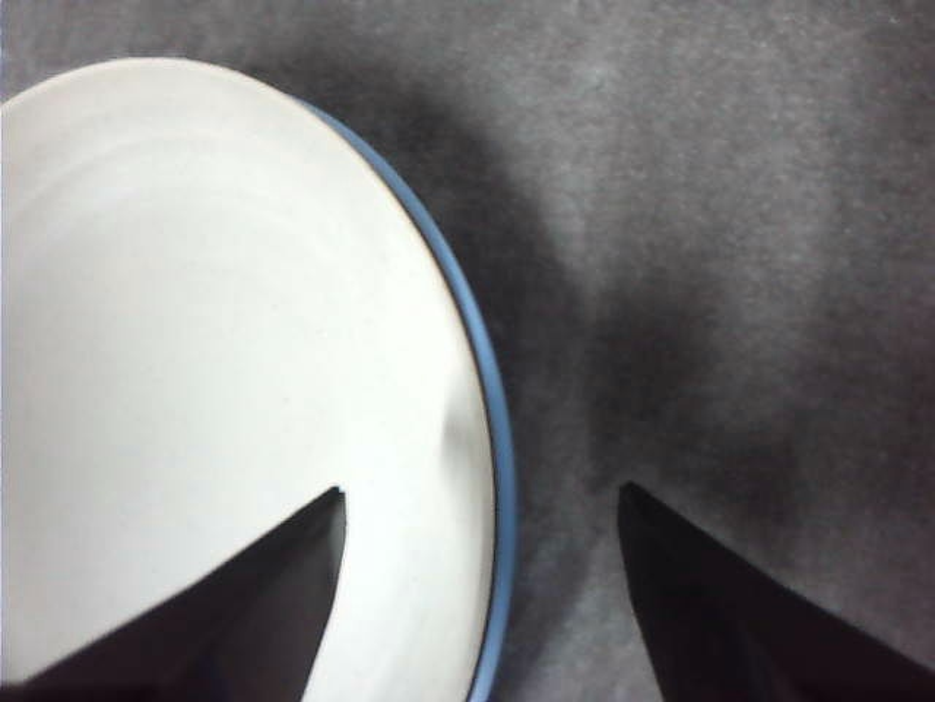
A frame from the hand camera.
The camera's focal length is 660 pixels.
Q1. Would a 5 in advance of the TCP along its approach vector fall short of the white plate at x=221, y=367? Write 1 for yes and 0 for no.
A1. 0

Q2. Tell me the sideways distance I'd have to cover to line up with the white plate at x=221, y=367. Answer in inches. No need to be exact.
A2. Roughly 3 in left for the white plate at x=221, y=367.

